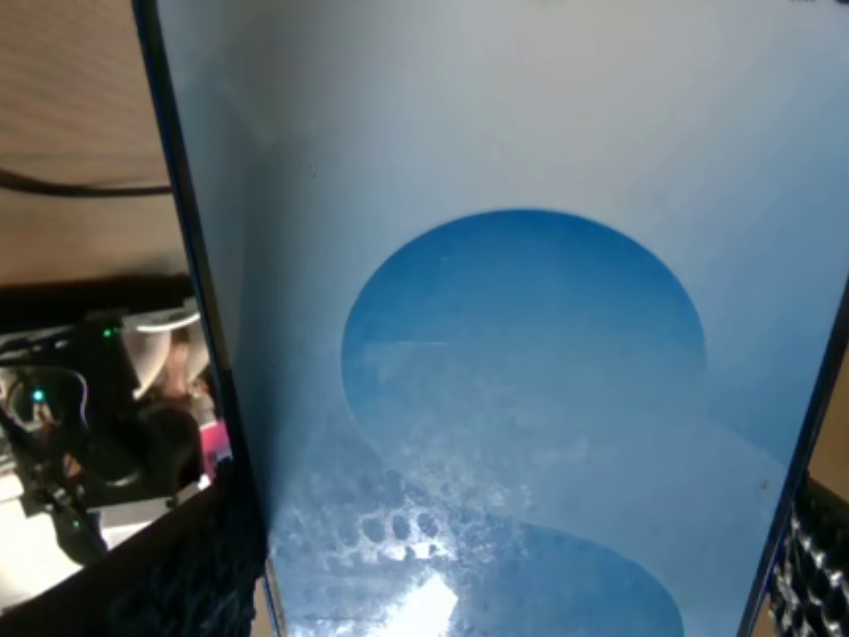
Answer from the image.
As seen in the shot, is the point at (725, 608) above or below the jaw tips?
Below

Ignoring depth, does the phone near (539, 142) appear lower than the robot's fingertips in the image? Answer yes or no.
No

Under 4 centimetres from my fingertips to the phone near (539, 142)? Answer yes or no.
No

